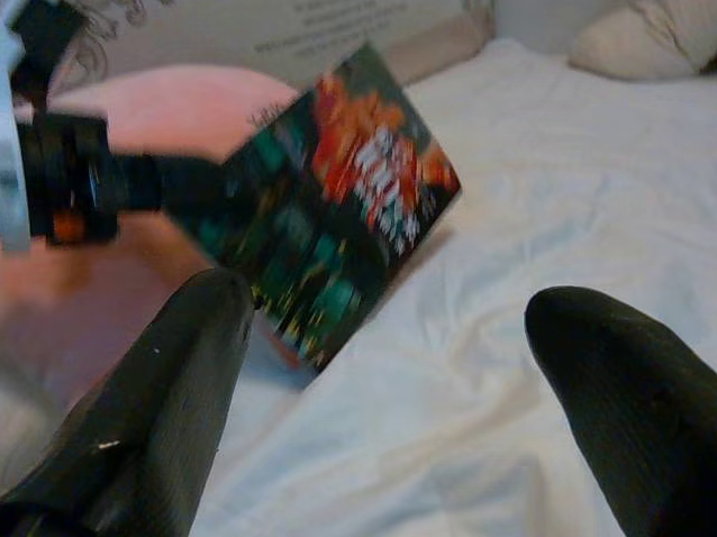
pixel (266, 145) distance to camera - 290 millimetres
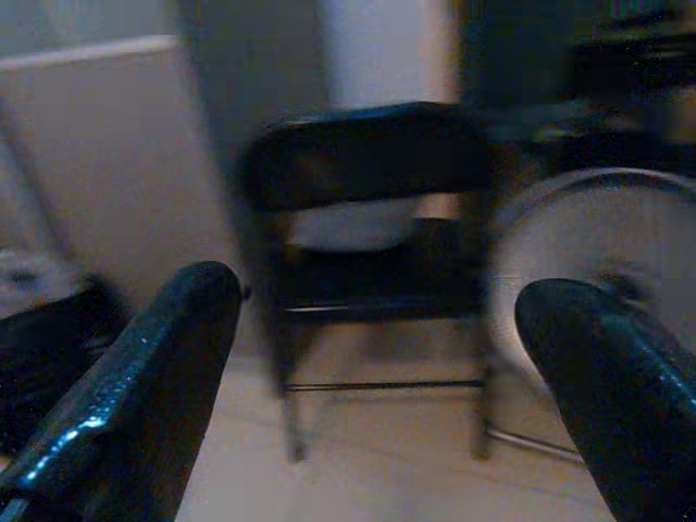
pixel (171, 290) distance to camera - 82 millimetres
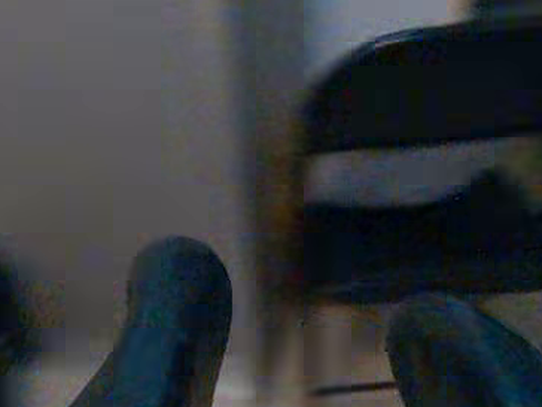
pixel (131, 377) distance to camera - 66 millimetres
